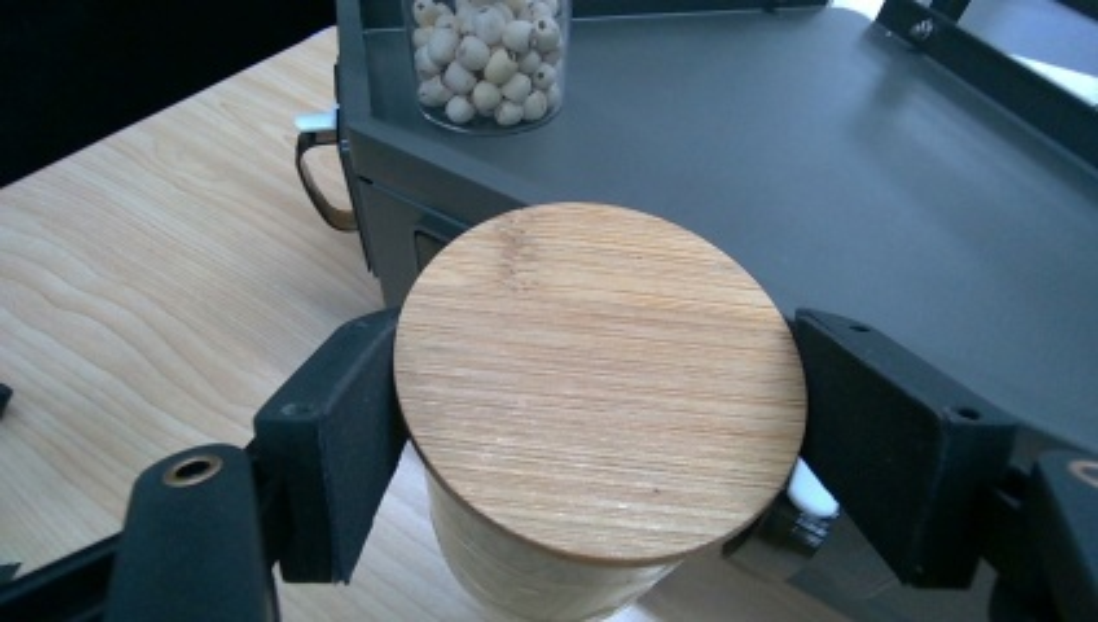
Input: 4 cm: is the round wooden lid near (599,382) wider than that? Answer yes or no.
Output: yes
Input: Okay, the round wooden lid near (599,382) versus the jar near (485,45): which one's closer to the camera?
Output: Should be the round wooden lid.
